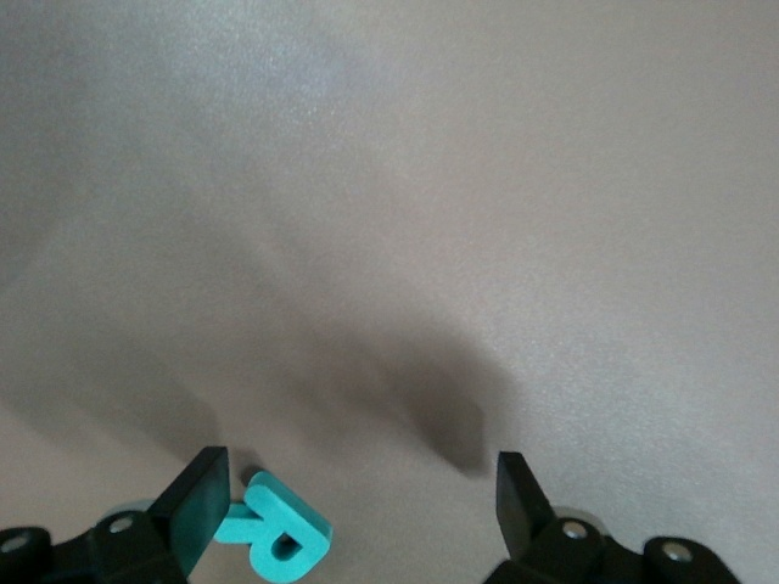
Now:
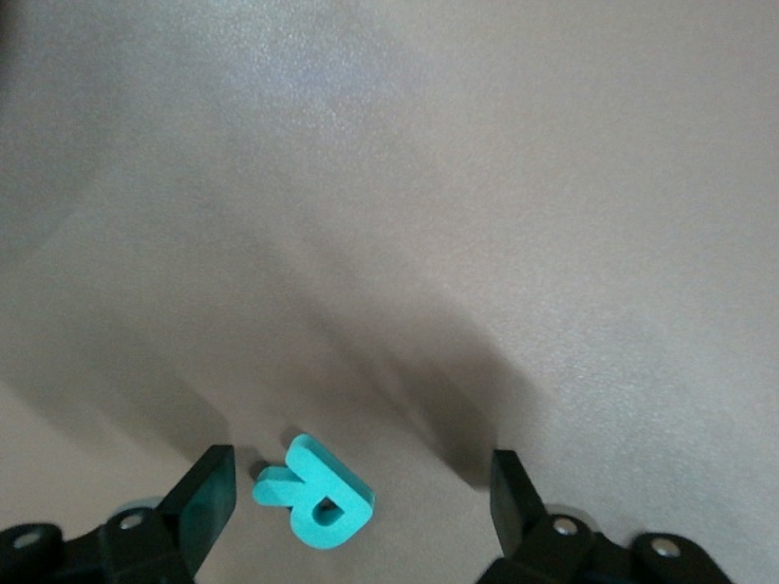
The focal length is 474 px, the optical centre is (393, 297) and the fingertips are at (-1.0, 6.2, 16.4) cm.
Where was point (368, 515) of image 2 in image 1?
[325, 548]
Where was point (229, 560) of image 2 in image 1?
out of view
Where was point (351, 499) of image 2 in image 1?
[309, 534]
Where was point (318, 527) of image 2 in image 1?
[276, 562]
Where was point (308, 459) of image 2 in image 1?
[267, 496]
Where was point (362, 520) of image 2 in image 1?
[319, 553]
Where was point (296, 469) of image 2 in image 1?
[255, 506]
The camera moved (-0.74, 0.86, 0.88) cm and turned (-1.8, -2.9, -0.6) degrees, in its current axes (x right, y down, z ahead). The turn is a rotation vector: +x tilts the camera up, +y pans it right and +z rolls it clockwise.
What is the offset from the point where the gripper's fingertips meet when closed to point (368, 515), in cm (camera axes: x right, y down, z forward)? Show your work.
Same point in image 1: (325, 548)
Lens distortion: small
With the camera's turn undone = (325, 548) rotated by (1.8, 2.9, 0.6) degrees = (348, 527)
Disparity in x = 348 - 368 = -20 px
Pixels from centre = 348 - 393 = -45 px
Depth = (focal length × move right - pixels from centre × move ahead) / disparity = (474 × (-0.74) - (-45) × 0.88) / (-20) = (-350.76 - (-39.6)) / (-20) = -311.16 / (-20) = 15.6 cm
Right of the camera = (x - centre x) × depth / focal length = (368 - 393) × 15.6 / 474 = -0.8 cm
Down from the camera = (y - centre y) × depth / focal length = (515 - 297) × 15.6 / 474 = 7.2 cm
Offset = (right, down, depth) - fingertips = (-0.8, 7.2, 15.6) - (-1.0, 6.2, 16.4) = (0.2, 1.0, -0.8) cm
Between the fingers? yes
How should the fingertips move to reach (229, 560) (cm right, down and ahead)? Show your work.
Same point in image 1: out of view, so can't triangulate
Estimated depth ≈ 16.2 cm
Right of the camera = (x - centre x) × depth / focal length = (229 - 393) × 16.2 / 474 = -5.6 cm
Down from the camera = (y - centre y) × depth / focal length = (560 - 297) × 16.2 / 474 = 9.0 cm
Offset = (right, down, depth) - fingertips = (-5.6, 9.0, 16.2) - (-1.0, 6.2, 16.4) = (-4.6, 2.8, -0.2) cm
Between the fingers? no
